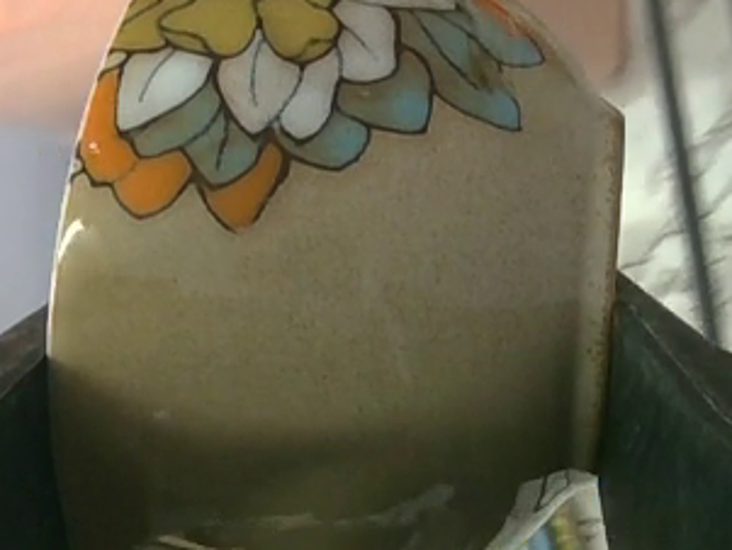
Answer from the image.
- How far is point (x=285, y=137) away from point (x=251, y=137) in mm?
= 4
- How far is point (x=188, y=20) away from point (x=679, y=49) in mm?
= 339
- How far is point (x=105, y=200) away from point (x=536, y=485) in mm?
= 63
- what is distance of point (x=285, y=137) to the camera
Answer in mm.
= 109
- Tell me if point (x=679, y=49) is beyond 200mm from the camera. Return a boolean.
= True
